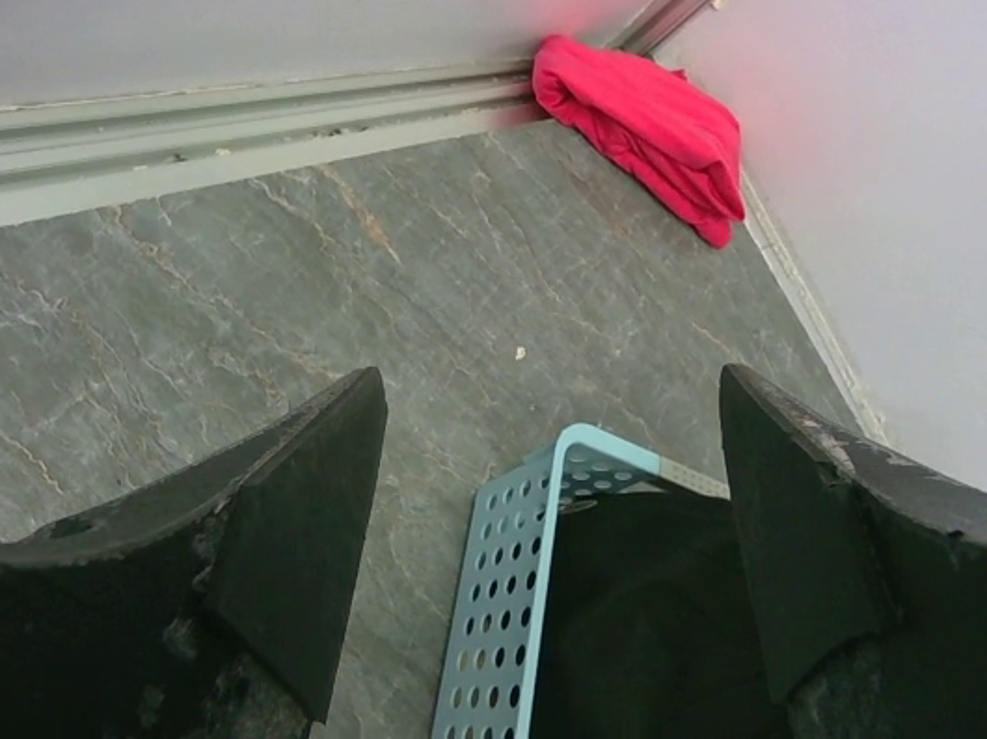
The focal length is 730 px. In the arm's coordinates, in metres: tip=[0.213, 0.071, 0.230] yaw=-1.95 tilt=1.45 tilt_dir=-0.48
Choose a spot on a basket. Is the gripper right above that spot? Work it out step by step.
Basket: pixel (488, 672)
Going straight down, the gripper lands at: (209, 552)
Gap right in the picture ~ 0.106 m
Gap up in the picture ~ -0.044 m
Picture right, in the arm's axes = (cos(yaw), sin(yaw)) = (cos(-1.95), sin(-1.95)) = (-0.370, -0.929)
Picture up, in the arm's axes = (-sin(yaw), cos(yaw)) = (0.929, -0.370)
Move = gap right * picture right + gap up * picture up = 0.106 * (-0.370, -0.929) + (-0.044) * (0.929, -0.370) = (-0.080, -0.082) m
Goal = tip + move = (0.213, 0.071) + (-0.080, -0.082) = (0.133, -0.011) m
Distance to move = sqrt((-0.080)**2 + (-0.082)**2) = 0.115 m
Lined up (within 0.02 m)? 0.115 >= 0.02, so no
